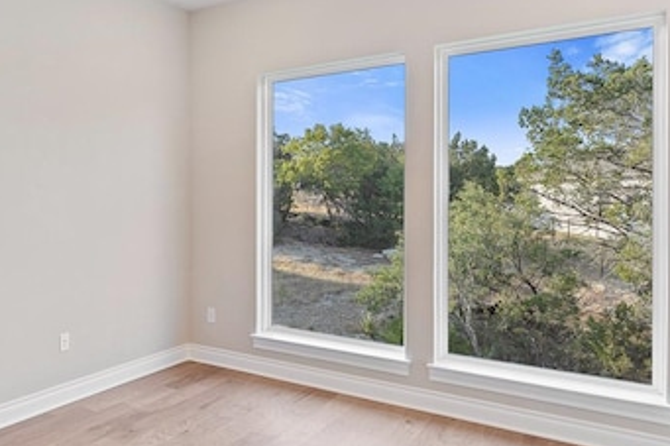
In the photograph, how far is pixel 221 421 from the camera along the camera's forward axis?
3395mm

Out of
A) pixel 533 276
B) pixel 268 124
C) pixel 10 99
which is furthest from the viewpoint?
pixel 268 124

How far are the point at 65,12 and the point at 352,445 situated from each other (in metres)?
3.20

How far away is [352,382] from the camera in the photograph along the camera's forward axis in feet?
13.0

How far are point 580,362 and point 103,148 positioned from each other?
3.30m

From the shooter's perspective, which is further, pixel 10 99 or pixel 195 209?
pixel 195 209

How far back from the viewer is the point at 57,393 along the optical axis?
3.45m

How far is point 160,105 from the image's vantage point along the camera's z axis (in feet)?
13.9

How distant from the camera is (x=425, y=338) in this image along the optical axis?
12.3 feet

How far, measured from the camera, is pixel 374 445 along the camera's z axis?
10.6 ft

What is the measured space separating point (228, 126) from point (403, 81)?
4.73 feet

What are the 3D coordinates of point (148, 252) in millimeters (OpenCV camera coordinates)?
(-1462, 225, 4183)

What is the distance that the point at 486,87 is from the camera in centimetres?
364

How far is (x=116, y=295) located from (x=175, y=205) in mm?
916

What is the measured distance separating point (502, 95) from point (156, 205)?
2.59m

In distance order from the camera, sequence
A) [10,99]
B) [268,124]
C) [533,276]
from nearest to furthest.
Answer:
[10,99] < [533,276] < [268,124]

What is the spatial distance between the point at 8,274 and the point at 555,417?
3.26m

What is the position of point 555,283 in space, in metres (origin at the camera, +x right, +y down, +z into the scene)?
(1.26, 0.34, 3.57)

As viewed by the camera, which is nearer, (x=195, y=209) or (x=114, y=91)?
(x=114, y=91)

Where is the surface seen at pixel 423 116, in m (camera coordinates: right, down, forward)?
(0.54, -0.70, 3.73)

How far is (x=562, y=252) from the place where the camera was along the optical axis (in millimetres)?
3530

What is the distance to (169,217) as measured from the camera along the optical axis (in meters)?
4.40

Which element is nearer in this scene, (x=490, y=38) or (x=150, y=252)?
(x=490, y=38)
